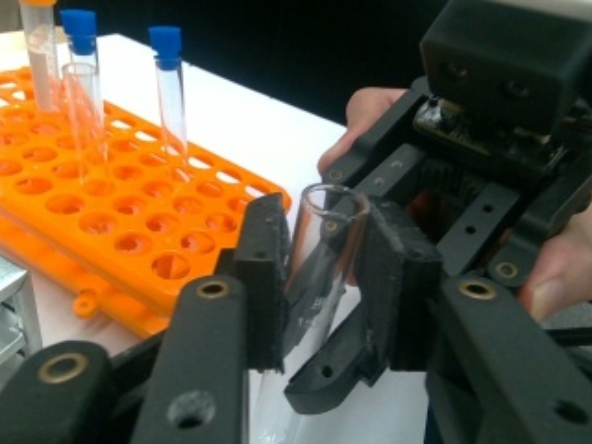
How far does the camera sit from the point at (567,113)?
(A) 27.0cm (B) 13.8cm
(B) 13.8cm
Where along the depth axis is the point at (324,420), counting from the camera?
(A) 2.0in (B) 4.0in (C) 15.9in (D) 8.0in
(D) 8.0in
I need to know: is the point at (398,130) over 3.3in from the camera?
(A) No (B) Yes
(B) Yes
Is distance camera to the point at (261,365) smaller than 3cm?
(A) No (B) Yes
(A) No
